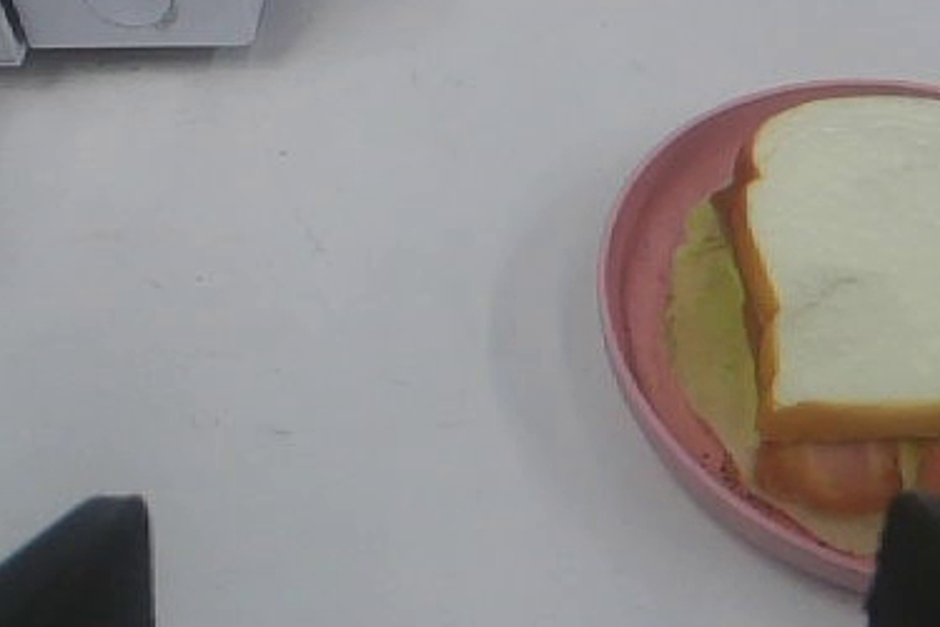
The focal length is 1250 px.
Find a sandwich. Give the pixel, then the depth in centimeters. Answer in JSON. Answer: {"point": [931, 272], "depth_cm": 39.4}
